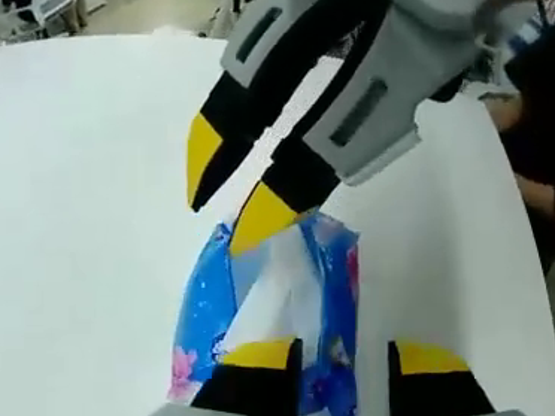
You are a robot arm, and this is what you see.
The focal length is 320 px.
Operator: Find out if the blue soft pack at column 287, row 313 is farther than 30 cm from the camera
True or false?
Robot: False
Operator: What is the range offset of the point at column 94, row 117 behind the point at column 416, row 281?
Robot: 10.0 cm
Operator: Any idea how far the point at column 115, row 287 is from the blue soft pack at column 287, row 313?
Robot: 14.2 cm
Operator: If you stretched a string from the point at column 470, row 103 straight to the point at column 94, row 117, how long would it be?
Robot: 52.3 cm
